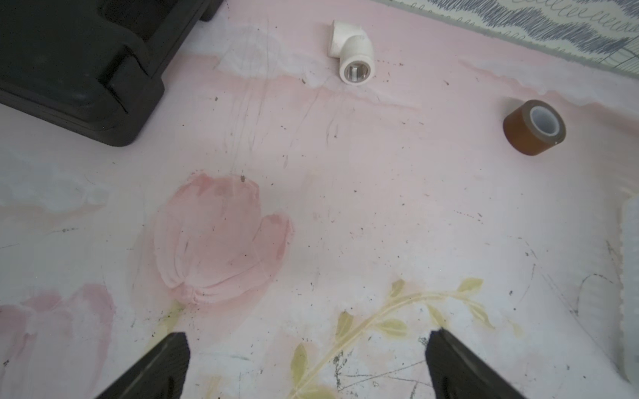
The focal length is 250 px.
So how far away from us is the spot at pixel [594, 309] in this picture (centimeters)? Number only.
26.1
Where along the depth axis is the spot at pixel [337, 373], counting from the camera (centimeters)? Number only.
19.8
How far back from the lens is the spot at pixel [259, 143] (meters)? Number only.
0.254
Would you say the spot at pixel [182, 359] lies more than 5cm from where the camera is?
yes
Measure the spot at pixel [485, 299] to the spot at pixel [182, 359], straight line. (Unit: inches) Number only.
10.1
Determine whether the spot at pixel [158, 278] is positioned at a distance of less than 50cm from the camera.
yes
